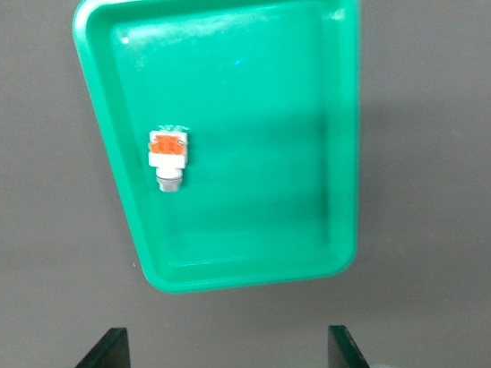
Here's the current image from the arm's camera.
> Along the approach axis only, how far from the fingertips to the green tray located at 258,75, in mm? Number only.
217
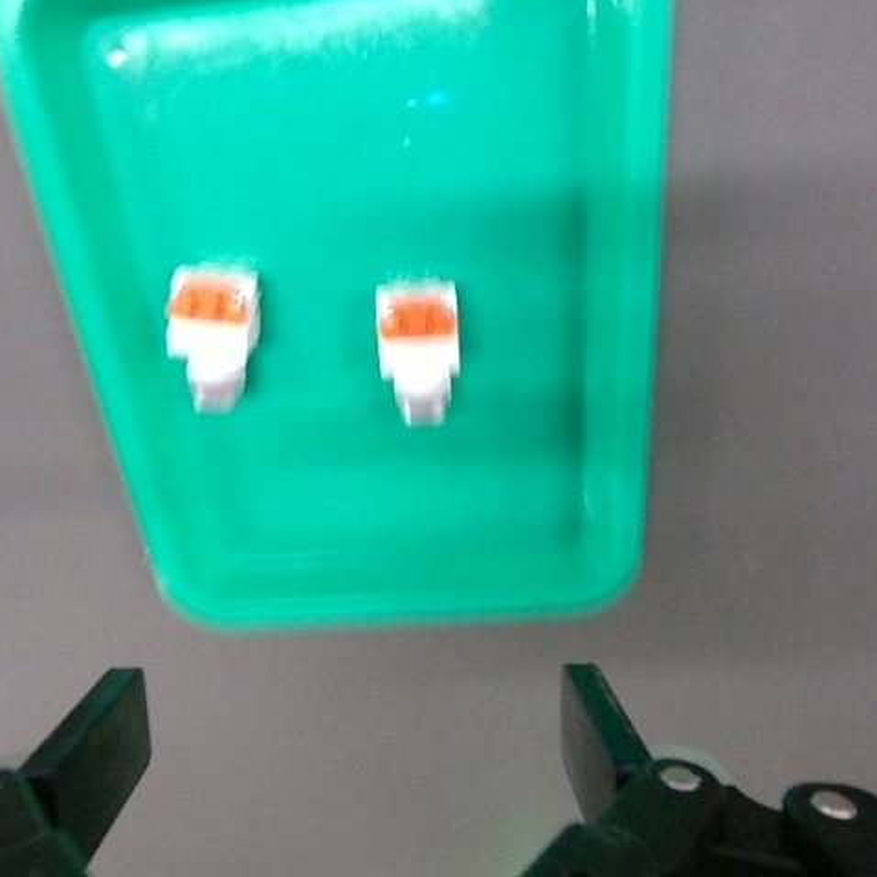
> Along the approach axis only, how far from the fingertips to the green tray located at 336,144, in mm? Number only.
168
